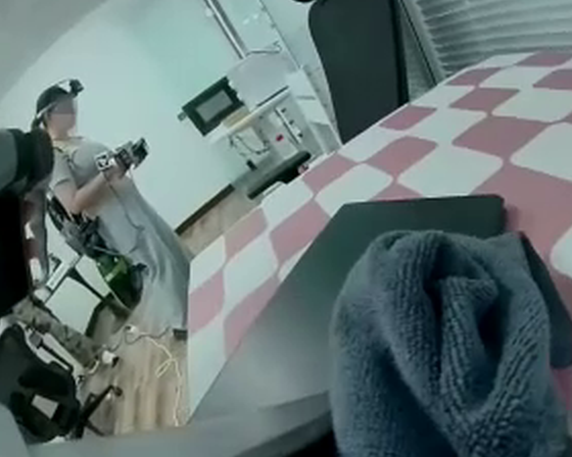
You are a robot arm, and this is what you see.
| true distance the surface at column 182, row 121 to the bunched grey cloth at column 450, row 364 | 3.81 m. |
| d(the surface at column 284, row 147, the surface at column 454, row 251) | 1.44 m. |
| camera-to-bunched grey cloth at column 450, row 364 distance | 0.06 m. |
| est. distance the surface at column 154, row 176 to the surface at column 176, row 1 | 1.85 m. |
